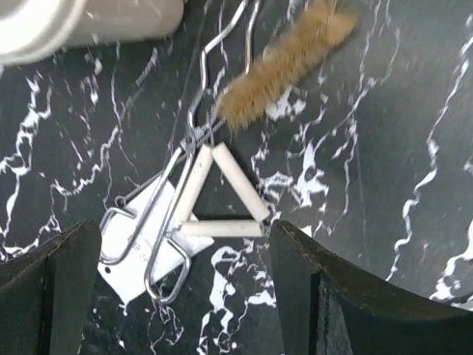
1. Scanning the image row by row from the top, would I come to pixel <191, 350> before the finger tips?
no
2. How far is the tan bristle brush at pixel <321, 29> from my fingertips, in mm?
138
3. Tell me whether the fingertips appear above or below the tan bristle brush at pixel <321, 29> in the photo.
below
